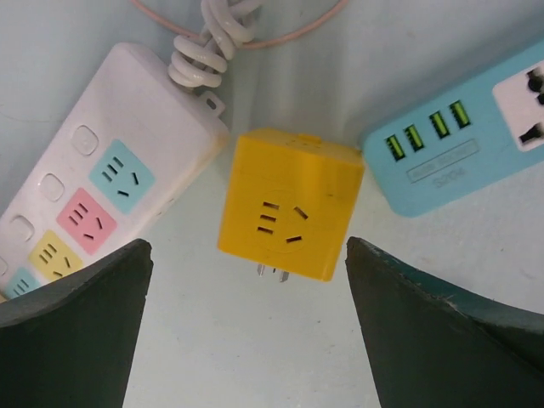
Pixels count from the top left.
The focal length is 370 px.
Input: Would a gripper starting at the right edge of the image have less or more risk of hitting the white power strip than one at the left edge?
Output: less
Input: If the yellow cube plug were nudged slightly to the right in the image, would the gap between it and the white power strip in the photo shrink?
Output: no
